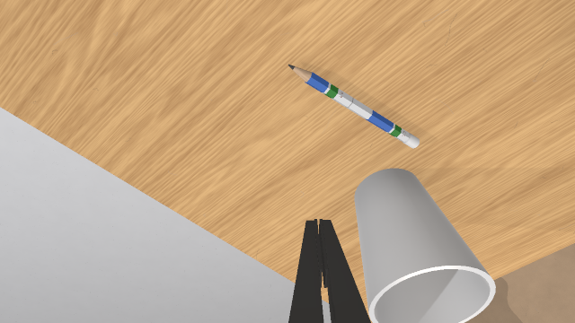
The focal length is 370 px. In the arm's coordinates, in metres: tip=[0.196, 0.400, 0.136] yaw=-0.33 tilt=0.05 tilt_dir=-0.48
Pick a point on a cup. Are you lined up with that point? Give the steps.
Cup: at (411, 248)
Going straight down, the gripper lands at: (296, 103)
Error right in the picture ≈ 0.055 m
Error up in the picture ≈ -0.050 m
Picture right, in the arm's axes = (cos(yaw), sin(yaw)) = (cos(-0.33), sin(-0.33)) = (0.946, -0.324)
Picture up, in the arm's axes = (-sin(yaw), cos(yaw)) = (0.324, 0.946)
Move = error right × picture right + error up × picture up = 0.055 × (0.946, -0.324) + (-0.050) × (0.324, 0.946) = (0.036, -0.065) m
Target = tip + move = (0.196, 0.400) + (0.036, -0.065) = (0.232, 0.335) m
Distance to move = √(0.036² + (-0.065)²) = 0.074 m
Lined up (within 0.02 m)? 0.074 ≥ 0.02, so no
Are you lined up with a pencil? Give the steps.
Pencil: at (356, 107)
Going straight down, the gripper lands at: (296, 103)
Error right in the picture ≈ 0.035 m
Error up in the picture ≈ -0.001 m
Picture right, in the arm's axes = (cos(yaw), sin(yaw)) = (cos(-0.33), sin(-0.33)) = (0.946, -0.324)
Picture up, in the arm's axes = (-sin(yaw), cos(yaw)) = (0.324, 0.946)
Move = error right × picture right + error up × picture up = 0.035 × (0.946, -0.324) + (-0.001) × (0.324, 0.946) = (0.033, -0.012) m
Target = tip + move = (0.196, 0.400) + (0.033, -0.012) = (0.229, 0.388) m
Distance to move = √(0.033² + (-0.012)²) = 0.035 m
Lined up (within 0.02 m)? 0.035 ≥ 0.02, so no
